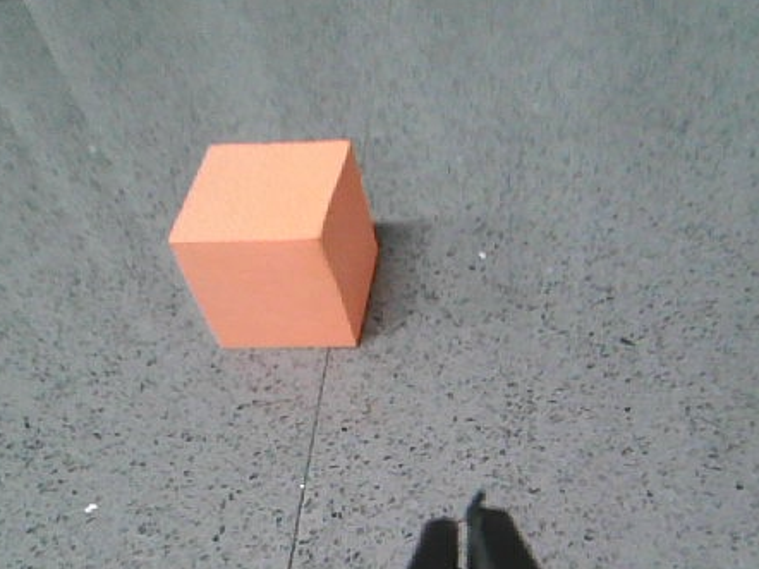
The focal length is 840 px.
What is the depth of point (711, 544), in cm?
28.2
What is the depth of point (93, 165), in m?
0.46
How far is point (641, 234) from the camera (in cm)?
38.2
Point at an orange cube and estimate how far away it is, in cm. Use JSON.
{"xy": [273, 244], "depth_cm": 31.4}
